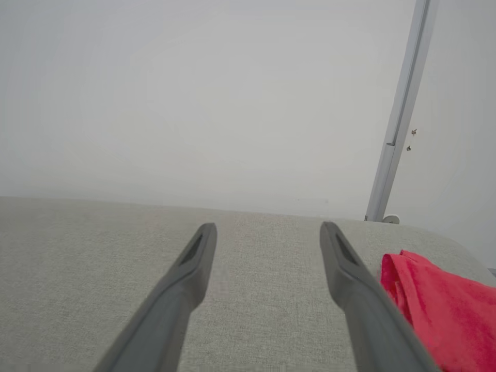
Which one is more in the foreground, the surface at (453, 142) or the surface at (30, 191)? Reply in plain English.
Between the surface at (453, 142) and the surface at (30, 191), the one more in the foreground is the surface at (453, 142).
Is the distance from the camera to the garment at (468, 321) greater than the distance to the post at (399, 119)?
Nope
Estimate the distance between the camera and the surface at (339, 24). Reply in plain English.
Judging by eye, the surface at (339, 24) is 45.1 cm from the camera.
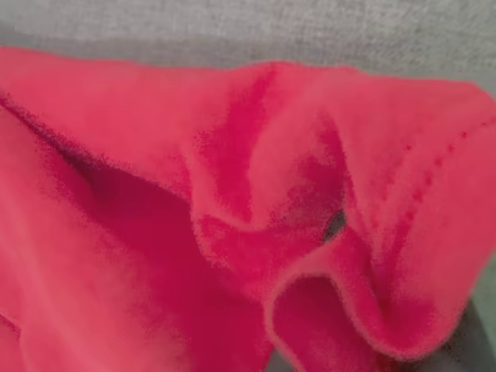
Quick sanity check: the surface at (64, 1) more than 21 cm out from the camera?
Nope
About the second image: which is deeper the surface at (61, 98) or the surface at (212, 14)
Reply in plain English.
In terms of distance to the camera, between the surface at (61, 98) and the surface at (212, 14) the larger belongs to the surface at (61, 98).
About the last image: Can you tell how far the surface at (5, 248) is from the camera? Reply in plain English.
The z-distance from the camera to the surface at (5, 248) is 16.7 cm.
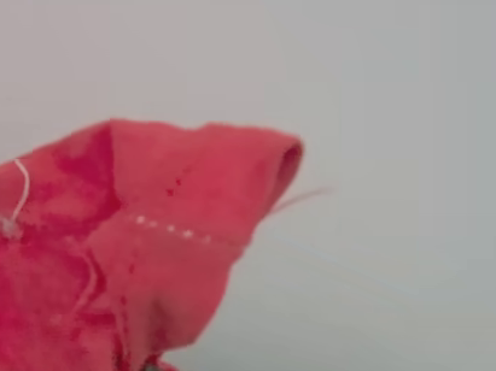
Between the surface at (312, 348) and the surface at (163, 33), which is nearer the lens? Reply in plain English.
Between the surface at (312, 348) and the surface at (163, 33), the nearer to the camera turns out to be the surface at (163, 33).
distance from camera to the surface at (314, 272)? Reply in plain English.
In camera coordinates, the surface at (314, 272) has a depth of 42.2 cm.
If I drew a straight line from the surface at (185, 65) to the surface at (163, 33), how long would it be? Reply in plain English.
The surface at (185, 65) and the surface at (163, 33) sit about 2.1 cm from each other.
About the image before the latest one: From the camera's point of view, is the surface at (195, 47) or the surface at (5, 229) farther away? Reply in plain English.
Measured from the camera, the farther of the surface at (5, 229) and the surface at (195, 47) is the surface at (5, 229).
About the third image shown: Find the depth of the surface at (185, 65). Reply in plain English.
Along the camera's viewing axis, the surface at (185, 65) is 33.6 cm out.
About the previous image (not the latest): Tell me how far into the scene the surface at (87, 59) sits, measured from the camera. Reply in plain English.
The surface at (87, 59) has a depth from the camera of 15.7 cm.
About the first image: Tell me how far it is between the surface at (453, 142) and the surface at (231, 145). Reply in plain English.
The direct distance between the surface at (453, 142) and the surface at (231, 145) works out to 50.0 cm.
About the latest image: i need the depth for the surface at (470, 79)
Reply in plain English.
In camera coordinates, the surface at (470, 79) has a depth of 33.6 cm.
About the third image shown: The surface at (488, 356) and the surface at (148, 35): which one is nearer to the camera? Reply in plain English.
Between the surface at (488, 356) and the surface at (148, 35), the one more in the foreground is the surface at (148, 35).
